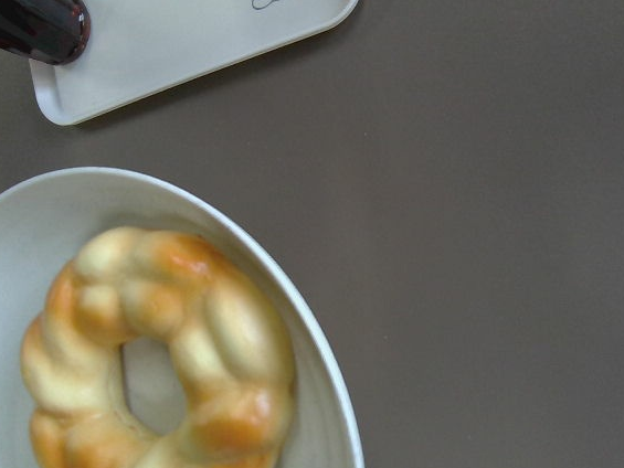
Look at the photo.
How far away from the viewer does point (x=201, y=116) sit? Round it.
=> 41 cm
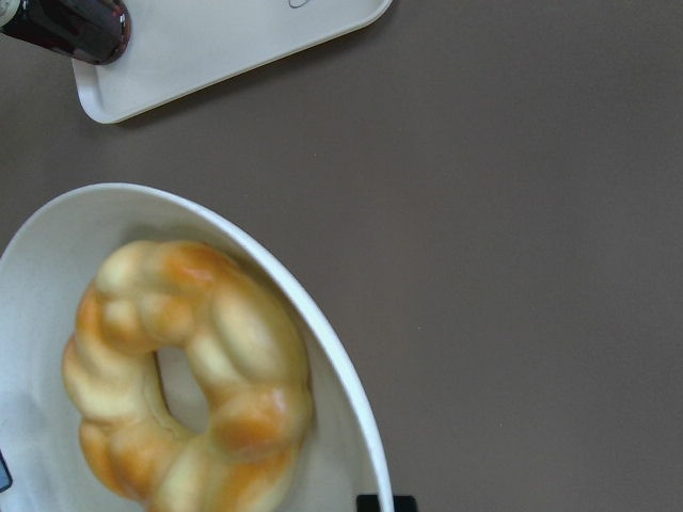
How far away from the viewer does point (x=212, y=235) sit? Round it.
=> 17 cm
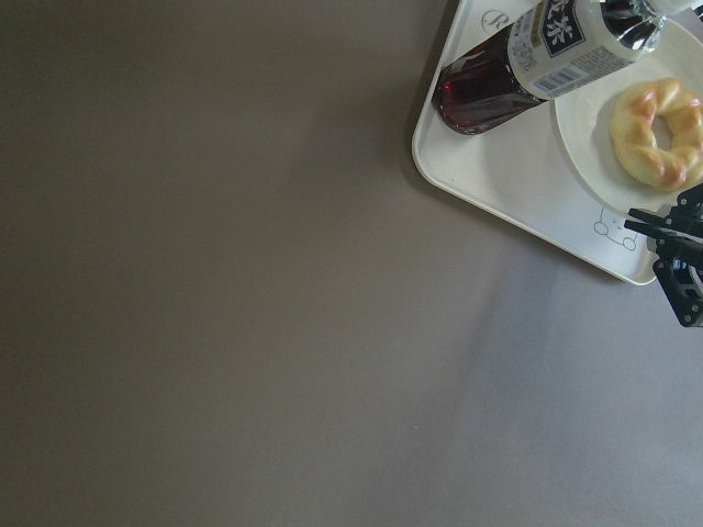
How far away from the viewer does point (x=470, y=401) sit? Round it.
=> 45 cm
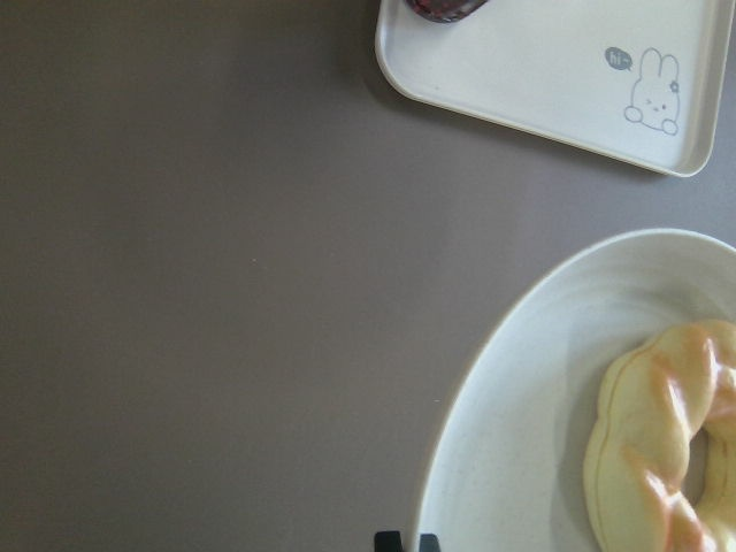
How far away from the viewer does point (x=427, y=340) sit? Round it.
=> 37 cm
